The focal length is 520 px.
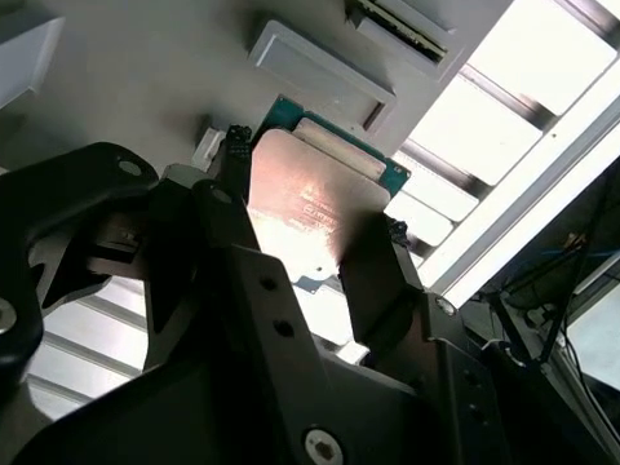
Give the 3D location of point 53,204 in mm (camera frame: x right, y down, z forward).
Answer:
(-44, -5, 84)

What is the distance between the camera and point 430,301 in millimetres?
118

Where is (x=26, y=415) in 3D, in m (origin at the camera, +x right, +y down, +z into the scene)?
(-0.036, 0.023, 0.063)

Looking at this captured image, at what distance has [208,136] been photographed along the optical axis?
203mm

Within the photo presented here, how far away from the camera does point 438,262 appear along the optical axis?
266 mm

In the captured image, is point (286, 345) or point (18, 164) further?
point (18, 164)

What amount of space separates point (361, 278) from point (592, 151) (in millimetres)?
150

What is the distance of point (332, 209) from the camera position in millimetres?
148

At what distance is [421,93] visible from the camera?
8.22 inches

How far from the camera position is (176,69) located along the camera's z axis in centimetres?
19.9

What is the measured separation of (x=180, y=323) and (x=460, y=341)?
5.8 cm

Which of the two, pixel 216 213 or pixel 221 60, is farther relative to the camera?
pixel 221 60

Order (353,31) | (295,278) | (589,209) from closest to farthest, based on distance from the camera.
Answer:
(295,278) → (353,31) → (589,209)

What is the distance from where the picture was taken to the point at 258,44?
185mm

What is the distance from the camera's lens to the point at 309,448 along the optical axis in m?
0.062

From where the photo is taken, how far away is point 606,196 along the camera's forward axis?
117.2cm

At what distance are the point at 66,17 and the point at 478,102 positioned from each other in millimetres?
168

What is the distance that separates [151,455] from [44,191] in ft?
0.165

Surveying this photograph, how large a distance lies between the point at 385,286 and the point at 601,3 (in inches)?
5.96

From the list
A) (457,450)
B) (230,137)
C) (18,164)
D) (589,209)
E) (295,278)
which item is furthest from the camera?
(589,209)

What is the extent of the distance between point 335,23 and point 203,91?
0.057 m

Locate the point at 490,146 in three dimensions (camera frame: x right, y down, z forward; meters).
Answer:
(0.079, -0.038, 0.232)

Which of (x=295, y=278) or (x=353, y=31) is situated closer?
(x=295, y=278)
